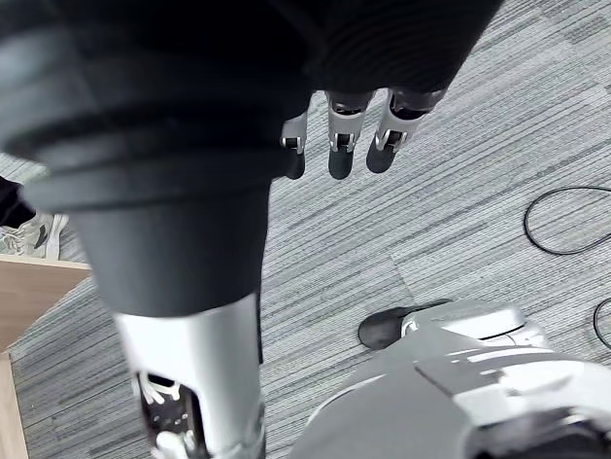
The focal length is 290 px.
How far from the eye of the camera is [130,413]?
0.669 metres

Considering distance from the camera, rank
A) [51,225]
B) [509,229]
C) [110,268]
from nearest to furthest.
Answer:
1. [110,268]
2. [509,229]
3. [51,225]

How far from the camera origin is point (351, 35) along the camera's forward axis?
0.213ft

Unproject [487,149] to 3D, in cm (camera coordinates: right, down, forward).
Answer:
(34.5, -15.2, 57.1)

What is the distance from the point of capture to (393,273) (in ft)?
1.883

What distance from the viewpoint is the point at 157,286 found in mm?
51

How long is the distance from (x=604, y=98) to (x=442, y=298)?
46.8 centimetres

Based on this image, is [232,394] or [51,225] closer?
[232,394]

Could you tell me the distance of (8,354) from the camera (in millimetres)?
753

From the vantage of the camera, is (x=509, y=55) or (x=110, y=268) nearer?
(x=110, y=268)

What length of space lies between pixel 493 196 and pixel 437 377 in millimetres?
536

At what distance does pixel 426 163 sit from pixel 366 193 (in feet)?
0.420

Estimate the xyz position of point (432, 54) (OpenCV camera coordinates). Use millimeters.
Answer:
(33, -45, 77)

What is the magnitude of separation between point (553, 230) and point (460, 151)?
0.697 ft

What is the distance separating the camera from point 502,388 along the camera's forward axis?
0.337 ft

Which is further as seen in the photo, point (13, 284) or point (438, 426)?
point (13, 284)

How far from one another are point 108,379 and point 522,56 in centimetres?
117.3

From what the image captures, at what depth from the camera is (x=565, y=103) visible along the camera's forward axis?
1.814ft

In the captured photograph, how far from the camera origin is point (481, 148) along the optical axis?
1.881 ft

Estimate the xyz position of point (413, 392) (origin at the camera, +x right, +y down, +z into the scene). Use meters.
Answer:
(0.044, 0.067, 0.118)

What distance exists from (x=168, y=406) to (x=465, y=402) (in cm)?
9.8

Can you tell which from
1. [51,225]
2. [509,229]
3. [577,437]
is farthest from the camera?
[51,225]

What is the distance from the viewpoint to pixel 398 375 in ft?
0.447
